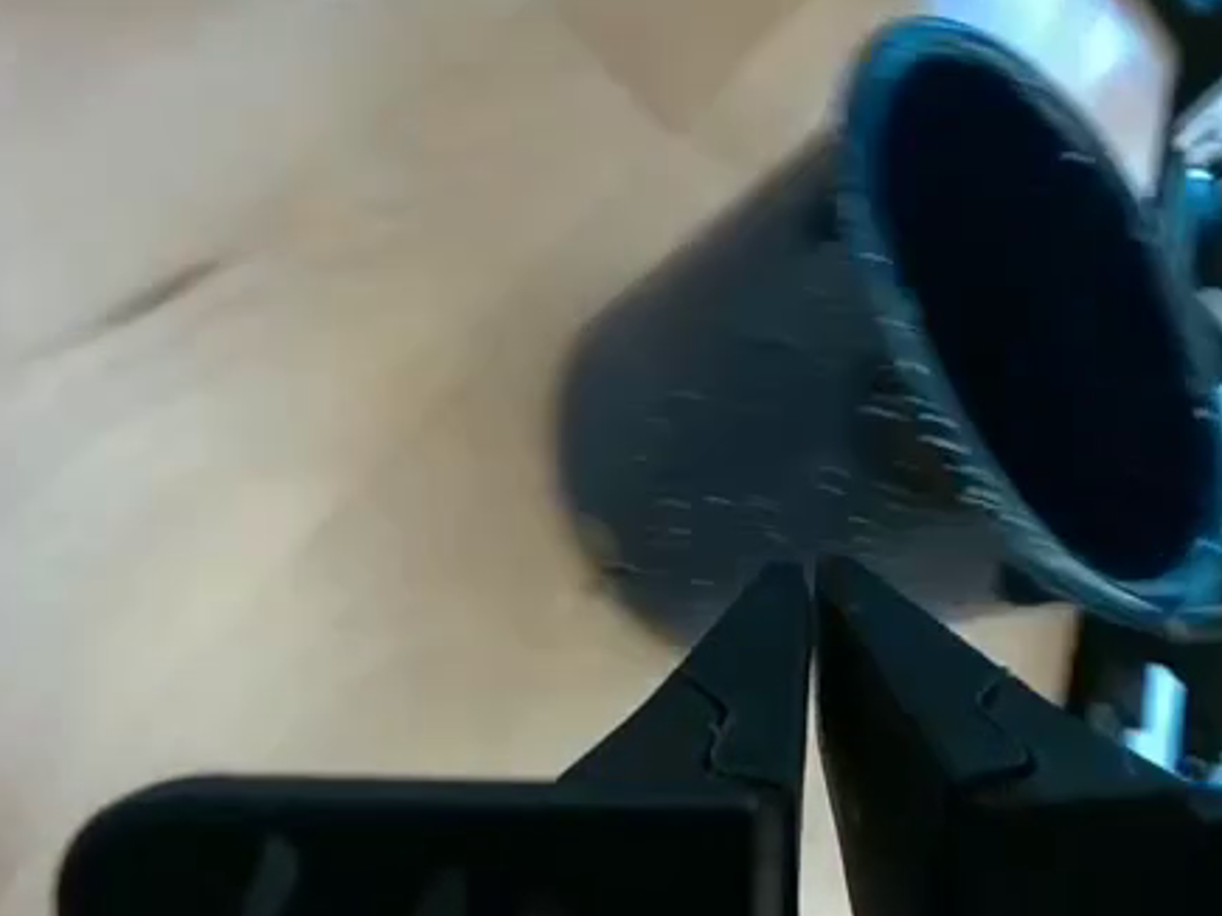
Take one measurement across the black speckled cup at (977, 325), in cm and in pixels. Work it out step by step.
Real span ≈ 12.2 cm
Opposite edges: (591, 325), (1200, 325)
Span in the image = 1200 − 591 = 609 px
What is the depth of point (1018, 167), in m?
0.175
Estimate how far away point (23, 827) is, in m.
0.115
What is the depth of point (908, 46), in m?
0.142
